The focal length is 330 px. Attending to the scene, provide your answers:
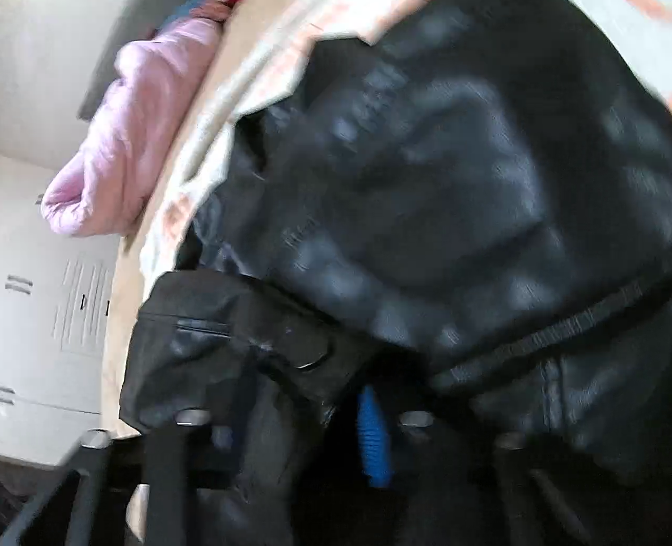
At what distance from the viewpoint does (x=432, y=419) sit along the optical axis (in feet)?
0.249

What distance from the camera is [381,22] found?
0.231 metres

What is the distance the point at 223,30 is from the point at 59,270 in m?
1.968

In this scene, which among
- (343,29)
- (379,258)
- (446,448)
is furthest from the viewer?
(343,29)

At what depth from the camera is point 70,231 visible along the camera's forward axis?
82.4 cm

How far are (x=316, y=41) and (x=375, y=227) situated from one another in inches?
8.53

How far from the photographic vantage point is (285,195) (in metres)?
0.197

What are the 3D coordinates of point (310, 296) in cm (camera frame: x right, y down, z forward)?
(-1.4, 1.3, 17.0)

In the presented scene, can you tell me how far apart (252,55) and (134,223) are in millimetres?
930

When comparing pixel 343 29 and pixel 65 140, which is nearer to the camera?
pixel 343 29

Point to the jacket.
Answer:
(465,194)

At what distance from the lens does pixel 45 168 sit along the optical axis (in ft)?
5.980

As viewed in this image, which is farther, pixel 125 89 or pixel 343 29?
pixel 125 89

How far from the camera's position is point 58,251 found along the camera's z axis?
5.686 ft

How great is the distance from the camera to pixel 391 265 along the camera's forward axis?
13.8 centimetres

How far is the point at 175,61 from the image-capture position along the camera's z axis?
2.489ft

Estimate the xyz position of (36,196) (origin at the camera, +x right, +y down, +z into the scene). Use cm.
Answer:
(-236.8, -63.3, 169.4)

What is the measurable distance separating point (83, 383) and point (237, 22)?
7.106ft
